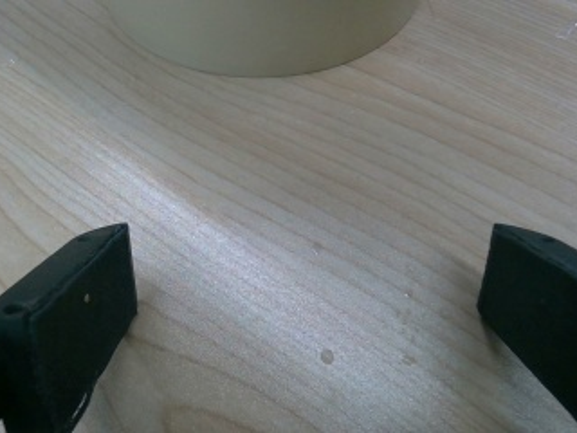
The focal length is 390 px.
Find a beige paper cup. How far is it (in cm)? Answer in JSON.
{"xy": [246, 38], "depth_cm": 12.3}
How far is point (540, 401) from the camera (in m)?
0.089
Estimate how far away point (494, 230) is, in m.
0.081
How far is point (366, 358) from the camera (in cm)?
9.4
